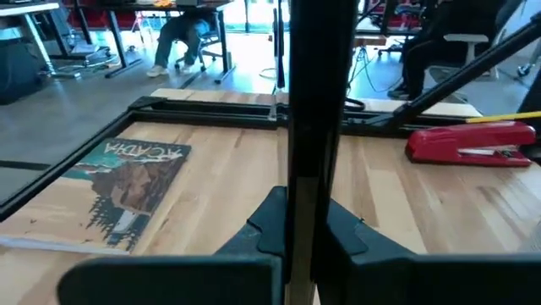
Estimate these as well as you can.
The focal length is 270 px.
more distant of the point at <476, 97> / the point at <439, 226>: The point at <476, 97>.
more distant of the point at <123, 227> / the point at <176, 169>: The point at <176, 169>.
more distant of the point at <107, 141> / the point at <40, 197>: The point at <107, 141>.
